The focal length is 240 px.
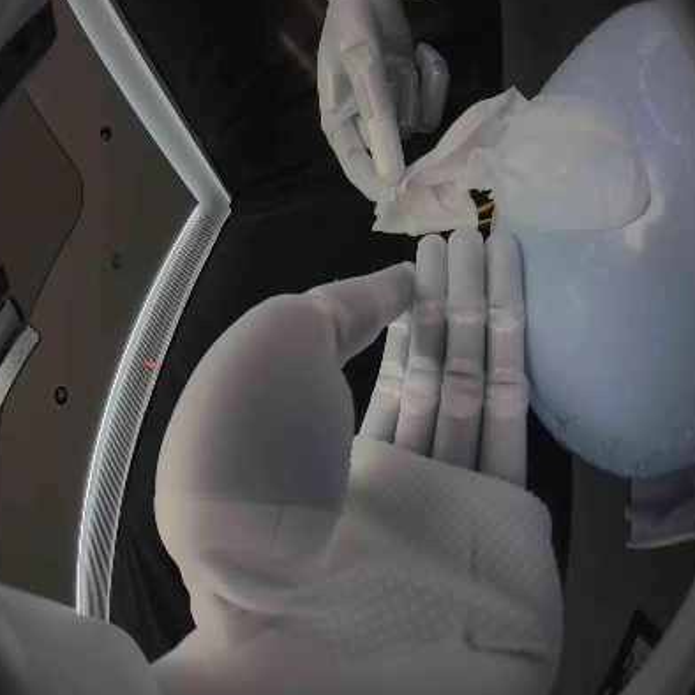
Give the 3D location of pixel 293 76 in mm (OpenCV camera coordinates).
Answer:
(-215, -867, 702)

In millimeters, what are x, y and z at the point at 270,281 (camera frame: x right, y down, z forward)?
(-296, -202, 878)

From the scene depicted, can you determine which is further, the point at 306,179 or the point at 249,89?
the point at 306,179

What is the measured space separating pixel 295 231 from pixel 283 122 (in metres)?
0.445

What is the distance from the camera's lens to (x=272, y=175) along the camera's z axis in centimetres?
113.0

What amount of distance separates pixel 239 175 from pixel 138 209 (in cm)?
58.8

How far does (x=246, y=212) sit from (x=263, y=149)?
302mm

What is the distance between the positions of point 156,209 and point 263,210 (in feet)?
1.867

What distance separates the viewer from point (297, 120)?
33.91 inches

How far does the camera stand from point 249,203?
1.204 m

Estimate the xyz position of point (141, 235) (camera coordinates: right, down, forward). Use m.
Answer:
(-0.988, -0.417, 0.845)

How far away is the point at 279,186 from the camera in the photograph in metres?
1.131

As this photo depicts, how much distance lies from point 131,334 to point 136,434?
381mm

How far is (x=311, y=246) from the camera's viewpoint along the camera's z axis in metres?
0.858

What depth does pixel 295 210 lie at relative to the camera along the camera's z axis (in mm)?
991

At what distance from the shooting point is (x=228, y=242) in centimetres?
113.0

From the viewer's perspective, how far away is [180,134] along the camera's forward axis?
0.881 m

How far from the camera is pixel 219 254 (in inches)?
44.00

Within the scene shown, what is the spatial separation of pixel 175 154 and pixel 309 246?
35.54 inches
